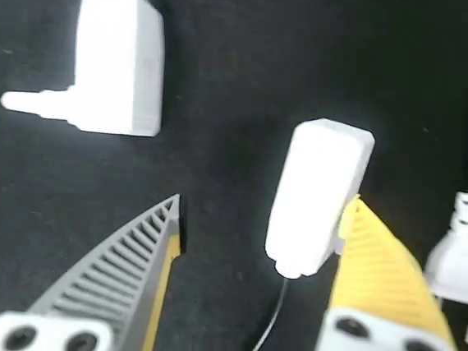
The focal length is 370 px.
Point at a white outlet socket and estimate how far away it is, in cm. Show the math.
Pixel: (314, 195)
Endpoints: (287, 278), (338, 123)
Size in the image = sqrt((338 - 287)**2 + (278 - 123)**2) = 163 px
Actual size ~ 5.9 cm
Distance from the camera = focal length * actual size / size in the image = 370 * 5.9 / 163 = 13.4 cm
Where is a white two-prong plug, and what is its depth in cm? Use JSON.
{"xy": [456, 245], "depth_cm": 13.5}
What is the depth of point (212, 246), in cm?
15.2
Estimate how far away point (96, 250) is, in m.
0.100
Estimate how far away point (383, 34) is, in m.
0.142
